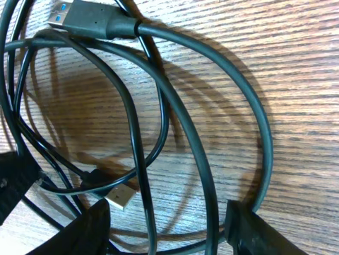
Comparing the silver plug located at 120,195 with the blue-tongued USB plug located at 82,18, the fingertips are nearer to the silver plug.
